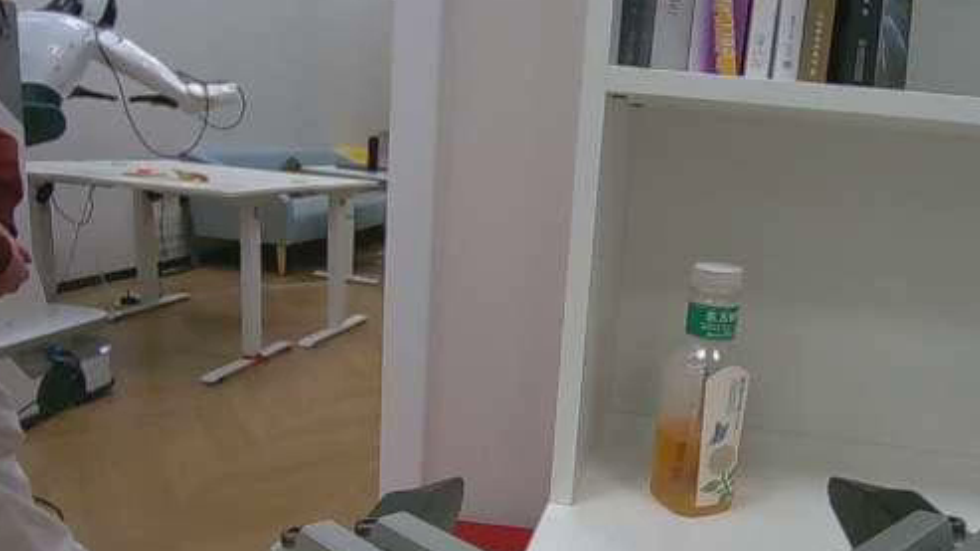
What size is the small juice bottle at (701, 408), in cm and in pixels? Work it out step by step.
Real size ≈ 20.6 cm
Edges: (687, 516), (721, 263)
Size in pixels = √((721 − 687)² + (516 − 263)²) = 255 px
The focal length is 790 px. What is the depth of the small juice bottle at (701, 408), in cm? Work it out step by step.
Distance from the camera = focal length × real size ÷ size in pixels = 790 × 20.6 ÷ 255 = 63.8 cm
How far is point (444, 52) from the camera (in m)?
0.822
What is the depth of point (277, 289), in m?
4.560
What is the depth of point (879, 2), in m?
0.584
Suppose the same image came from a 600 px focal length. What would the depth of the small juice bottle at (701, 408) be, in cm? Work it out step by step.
Distance from the camera = focal length × real size ÷ size in pixels = 600 × 20.6 ÷ 255 = 48.5 cm
